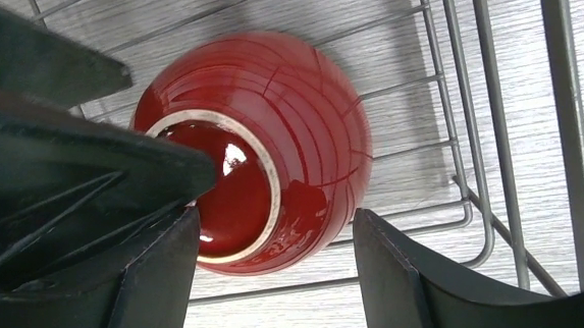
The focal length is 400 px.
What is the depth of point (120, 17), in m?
0.225
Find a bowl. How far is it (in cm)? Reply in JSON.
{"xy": [301, 131], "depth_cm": 14.3}
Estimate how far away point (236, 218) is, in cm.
14.3
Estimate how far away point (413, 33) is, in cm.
19.2
